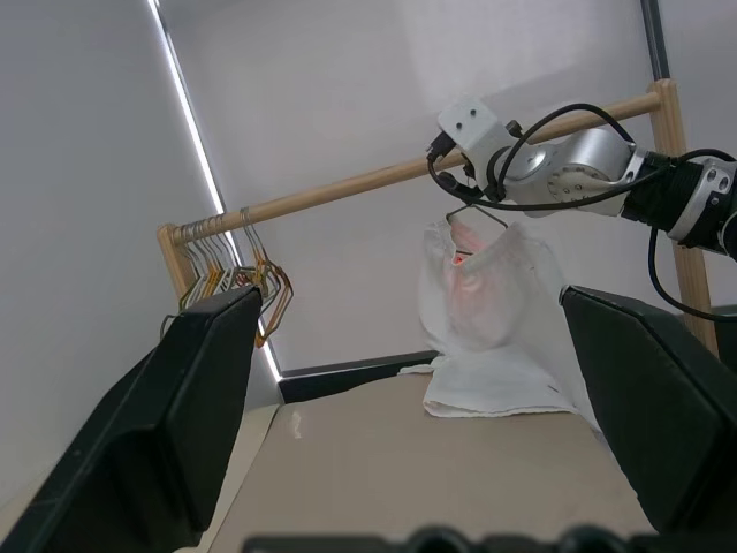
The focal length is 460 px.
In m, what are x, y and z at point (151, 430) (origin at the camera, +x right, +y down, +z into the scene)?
(-0.030, 0.021, 0.061)

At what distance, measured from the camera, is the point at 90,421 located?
63 millimetres

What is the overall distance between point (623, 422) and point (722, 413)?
24 millimetres

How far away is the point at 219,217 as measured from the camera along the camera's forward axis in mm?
722

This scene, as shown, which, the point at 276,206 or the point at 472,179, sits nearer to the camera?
the point at 472,179

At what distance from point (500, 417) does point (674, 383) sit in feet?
1.65

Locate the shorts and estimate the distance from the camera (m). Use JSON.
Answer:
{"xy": [491, 311], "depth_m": 0.707}

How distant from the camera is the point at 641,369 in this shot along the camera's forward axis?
0.08 m

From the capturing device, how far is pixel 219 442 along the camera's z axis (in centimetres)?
7.7

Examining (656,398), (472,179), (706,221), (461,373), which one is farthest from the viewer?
(461,373)

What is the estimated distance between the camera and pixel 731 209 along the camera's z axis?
32.6cm

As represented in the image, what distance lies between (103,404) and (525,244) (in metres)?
0.60

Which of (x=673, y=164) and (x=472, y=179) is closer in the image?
(x=673, y=164)

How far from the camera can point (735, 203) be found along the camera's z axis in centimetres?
32.4

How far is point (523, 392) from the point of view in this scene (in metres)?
0.57

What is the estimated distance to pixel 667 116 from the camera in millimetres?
602

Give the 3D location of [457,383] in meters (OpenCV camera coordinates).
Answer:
(0.125, 0.148, 0.637)

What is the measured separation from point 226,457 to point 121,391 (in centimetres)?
2.4
